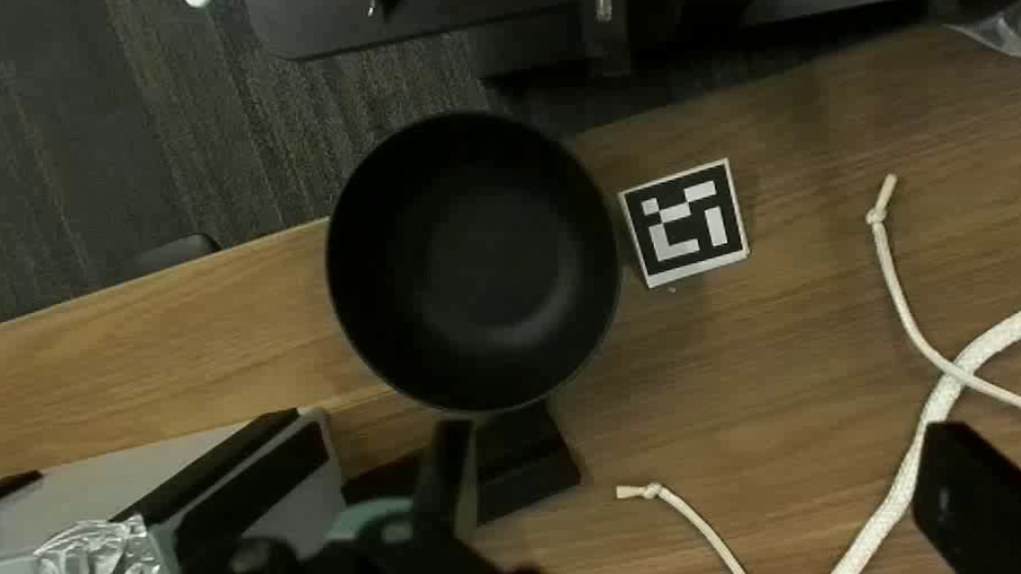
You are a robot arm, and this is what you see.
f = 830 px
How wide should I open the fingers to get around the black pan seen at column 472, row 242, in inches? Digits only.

6.7

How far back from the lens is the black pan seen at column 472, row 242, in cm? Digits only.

53.1

